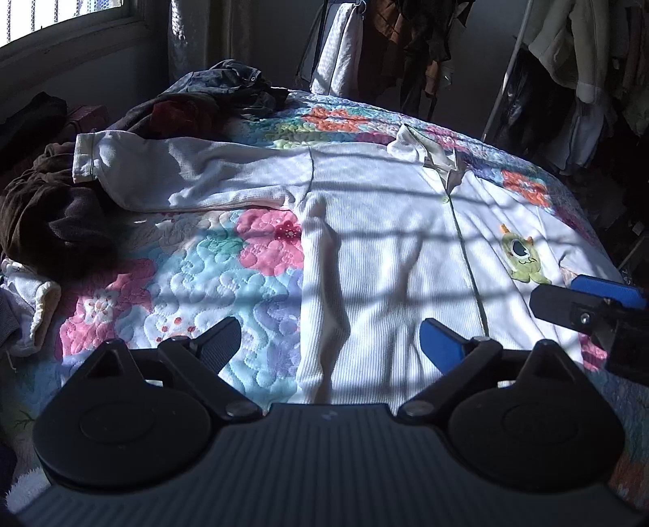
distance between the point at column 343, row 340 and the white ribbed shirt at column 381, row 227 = 20.3 centimeters.
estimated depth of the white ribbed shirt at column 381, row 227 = 46.6 centimeters.
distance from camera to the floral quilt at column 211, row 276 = 36.0 centimeters.
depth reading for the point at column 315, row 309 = 33.0 centimeters.
